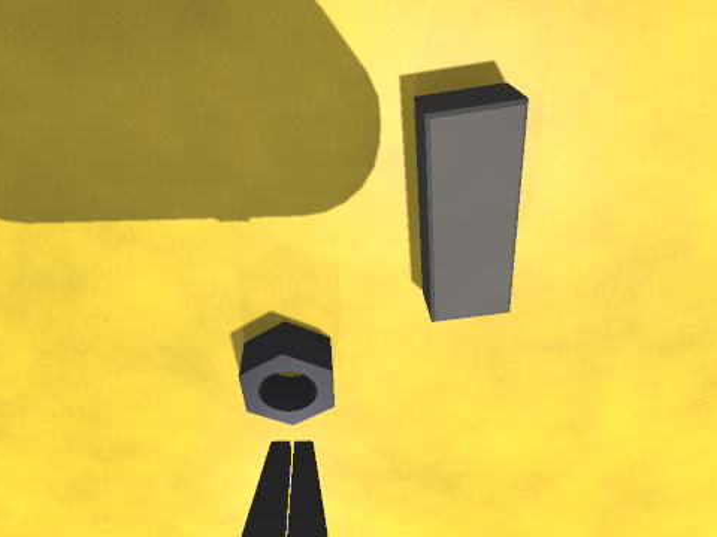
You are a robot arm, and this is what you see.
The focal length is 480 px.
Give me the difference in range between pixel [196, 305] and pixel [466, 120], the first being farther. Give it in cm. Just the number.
6

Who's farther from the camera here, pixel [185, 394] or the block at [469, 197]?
pixel [185, 394]

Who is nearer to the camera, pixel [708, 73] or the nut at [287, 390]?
pixel [708, 73]

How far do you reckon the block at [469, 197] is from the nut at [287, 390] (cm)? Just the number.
12

